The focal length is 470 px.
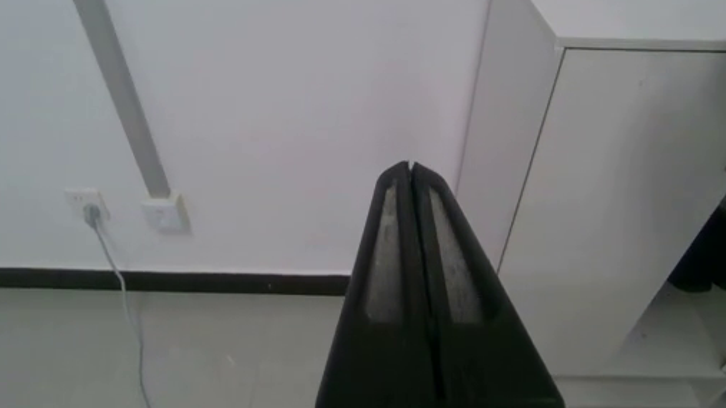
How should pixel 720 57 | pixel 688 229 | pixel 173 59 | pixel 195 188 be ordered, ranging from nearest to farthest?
pixel 720 57 → pixel 688 229 → pixel 173 59 → pixel 195 188

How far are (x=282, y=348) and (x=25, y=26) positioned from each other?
71.0 cm

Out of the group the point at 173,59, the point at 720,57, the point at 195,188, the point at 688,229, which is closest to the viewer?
the point at 720,57

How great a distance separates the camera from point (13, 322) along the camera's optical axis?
103.2 centimetres

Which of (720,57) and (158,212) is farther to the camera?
(158,212)

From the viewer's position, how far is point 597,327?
0.709 meters

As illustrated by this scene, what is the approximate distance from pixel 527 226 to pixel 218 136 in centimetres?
51.8

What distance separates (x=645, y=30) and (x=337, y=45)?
40.4 centimetres

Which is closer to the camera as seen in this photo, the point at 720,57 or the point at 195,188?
the point at 720,57

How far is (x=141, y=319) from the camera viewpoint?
1.035 meters

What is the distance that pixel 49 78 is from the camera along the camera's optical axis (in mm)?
730

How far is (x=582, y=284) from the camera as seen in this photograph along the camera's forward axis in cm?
62.9

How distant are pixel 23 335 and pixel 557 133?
112.4 centimetres

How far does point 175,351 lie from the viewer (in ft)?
3.244

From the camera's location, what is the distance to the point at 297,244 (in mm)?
971

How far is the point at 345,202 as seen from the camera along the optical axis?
0.887 metres

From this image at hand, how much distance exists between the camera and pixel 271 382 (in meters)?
0.943

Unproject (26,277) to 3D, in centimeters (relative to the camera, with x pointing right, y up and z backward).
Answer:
(-74.8, -16.2, -105.9)

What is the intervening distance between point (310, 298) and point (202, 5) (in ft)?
2.127

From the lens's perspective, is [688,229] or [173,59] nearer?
[688,229]

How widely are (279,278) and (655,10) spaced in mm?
829

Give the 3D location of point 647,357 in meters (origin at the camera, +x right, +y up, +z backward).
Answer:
(0.514, -0.277, -0.840)

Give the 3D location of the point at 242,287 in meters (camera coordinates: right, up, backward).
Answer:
(-0.267, -0.184, -1.054)
